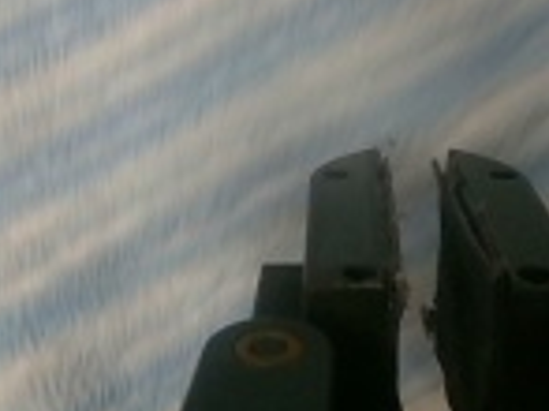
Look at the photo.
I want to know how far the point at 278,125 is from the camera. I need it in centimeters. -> The point at 278,125 sits about 12.8 cm away.
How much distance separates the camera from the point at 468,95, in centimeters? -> Roughly 12.6 cm from the viewpoint.
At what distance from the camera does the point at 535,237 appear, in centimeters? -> Depth: 8.1 cm.
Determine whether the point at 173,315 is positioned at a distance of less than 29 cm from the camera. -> yes
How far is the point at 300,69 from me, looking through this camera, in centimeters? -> Depth: 12.7 cm.
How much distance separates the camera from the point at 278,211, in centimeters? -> The depth is 12.9 cm.
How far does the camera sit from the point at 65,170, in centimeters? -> Approximately 13.0 cm.
